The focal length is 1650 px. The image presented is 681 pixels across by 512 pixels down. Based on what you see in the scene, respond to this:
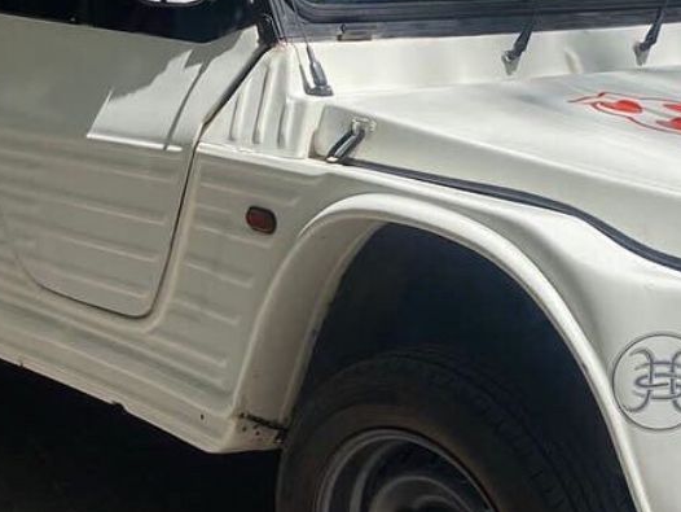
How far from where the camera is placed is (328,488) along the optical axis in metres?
3.47

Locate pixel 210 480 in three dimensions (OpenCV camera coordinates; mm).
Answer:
(-402, 695, 5163)

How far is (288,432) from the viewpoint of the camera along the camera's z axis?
3.67 metres

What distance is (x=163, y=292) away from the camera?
3.85 m

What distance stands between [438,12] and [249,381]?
974 mm

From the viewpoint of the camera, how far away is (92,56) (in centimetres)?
409

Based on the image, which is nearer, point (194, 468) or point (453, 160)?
point (453, 160)

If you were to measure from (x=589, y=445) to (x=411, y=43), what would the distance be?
43.4 inches

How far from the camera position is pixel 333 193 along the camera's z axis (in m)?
3.37

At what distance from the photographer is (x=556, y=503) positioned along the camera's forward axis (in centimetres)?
302

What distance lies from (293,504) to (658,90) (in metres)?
1.28

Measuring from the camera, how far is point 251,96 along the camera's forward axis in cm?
363

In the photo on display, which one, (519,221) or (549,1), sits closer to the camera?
(519,221)

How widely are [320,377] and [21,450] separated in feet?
6.97

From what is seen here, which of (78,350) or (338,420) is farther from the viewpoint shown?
(78,350)

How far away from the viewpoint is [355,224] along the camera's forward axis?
3.33 m

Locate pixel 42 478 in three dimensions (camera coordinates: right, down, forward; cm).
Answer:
(-93, 69, 523)

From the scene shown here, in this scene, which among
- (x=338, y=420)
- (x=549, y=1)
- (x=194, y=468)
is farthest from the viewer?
(x=194, y=468)

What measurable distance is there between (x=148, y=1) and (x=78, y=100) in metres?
0.55

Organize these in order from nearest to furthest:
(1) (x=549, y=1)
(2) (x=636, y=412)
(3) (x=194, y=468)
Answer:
(2) (x=636, y=412) → (1) (x=549, y=1) → (3) (x=194, y=468)

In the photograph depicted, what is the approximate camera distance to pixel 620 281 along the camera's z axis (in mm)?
2861

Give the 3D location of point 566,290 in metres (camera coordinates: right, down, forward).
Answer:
(0.40, 0.06, 2.92)

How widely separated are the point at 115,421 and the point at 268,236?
239 cm
